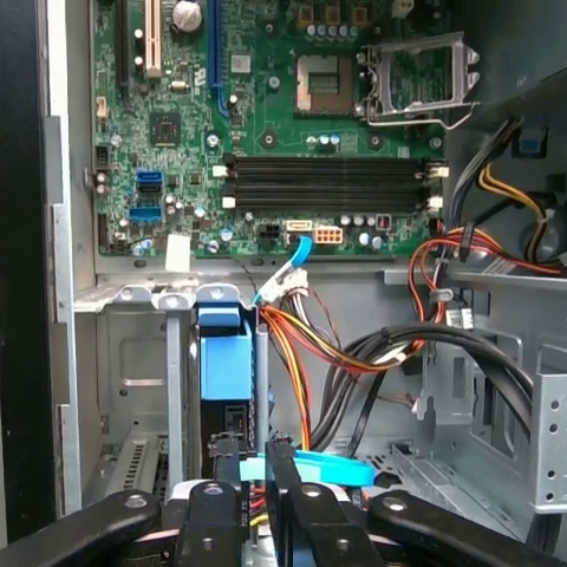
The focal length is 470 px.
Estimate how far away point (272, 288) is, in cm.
28.4
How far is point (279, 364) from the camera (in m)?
0.35
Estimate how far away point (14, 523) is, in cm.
17.6
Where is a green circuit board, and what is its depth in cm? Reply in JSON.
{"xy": [164, 124], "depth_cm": 32.2}
